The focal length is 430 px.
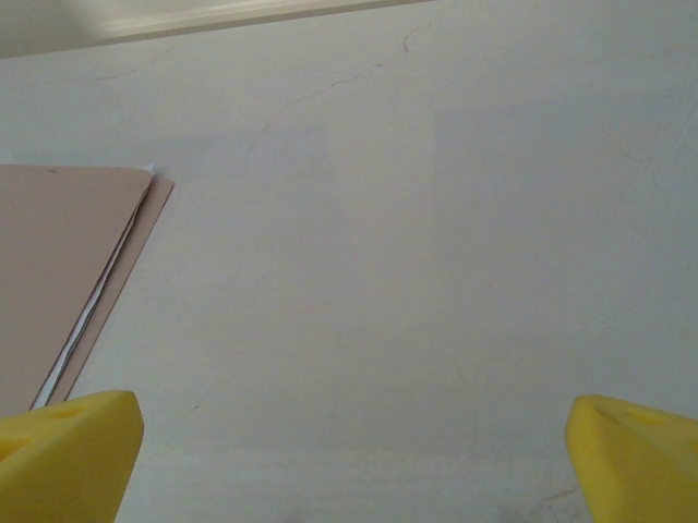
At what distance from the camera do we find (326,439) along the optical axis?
0.152 meters

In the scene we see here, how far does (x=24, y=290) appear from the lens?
217 mm

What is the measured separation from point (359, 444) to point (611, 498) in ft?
0.282

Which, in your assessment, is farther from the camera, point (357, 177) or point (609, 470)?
point (357, 177)

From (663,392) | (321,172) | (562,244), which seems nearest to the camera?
(663,392)

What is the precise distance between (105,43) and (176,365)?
387 millimetres

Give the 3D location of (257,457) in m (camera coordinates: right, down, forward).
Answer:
(-0.032, 0.070, 0.152)

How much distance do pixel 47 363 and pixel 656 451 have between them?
0.218 m

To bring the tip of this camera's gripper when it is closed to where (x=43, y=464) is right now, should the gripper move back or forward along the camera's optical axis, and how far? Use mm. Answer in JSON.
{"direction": "back", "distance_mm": 27}

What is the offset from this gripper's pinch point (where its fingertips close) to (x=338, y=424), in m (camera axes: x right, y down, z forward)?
(-0.004, 0.025, 0.061)

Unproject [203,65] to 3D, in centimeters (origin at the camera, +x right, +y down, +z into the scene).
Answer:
(-11.7, -16.0, 34.8)

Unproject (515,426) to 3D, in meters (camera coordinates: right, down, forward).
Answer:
(0.058, 0.057, 0.146)

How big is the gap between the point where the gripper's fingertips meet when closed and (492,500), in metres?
0.072

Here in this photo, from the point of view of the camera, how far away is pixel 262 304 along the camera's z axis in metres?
0.192

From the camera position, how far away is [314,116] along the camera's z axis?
0.280m

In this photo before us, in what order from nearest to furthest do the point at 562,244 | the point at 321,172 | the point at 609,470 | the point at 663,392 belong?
the point at 609,470 < the point at 663,392 < the point at 562,244 < the point at 321,172

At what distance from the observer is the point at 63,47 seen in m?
0.423

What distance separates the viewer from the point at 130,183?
0.261 m

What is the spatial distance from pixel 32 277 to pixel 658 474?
0.266 metres

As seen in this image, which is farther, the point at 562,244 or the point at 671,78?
the point at 671,78

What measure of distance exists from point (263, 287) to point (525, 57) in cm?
23.7

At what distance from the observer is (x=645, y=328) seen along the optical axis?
0.525 feet

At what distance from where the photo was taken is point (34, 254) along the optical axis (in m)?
0.233

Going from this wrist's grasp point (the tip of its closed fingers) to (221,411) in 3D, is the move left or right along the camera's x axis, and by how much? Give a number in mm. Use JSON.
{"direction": "left", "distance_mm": 49}

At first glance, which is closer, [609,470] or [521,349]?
[609,470]

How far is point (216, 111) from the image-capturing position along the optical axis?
30.1 cm

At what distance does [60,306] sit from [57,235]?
5.6 centimetres
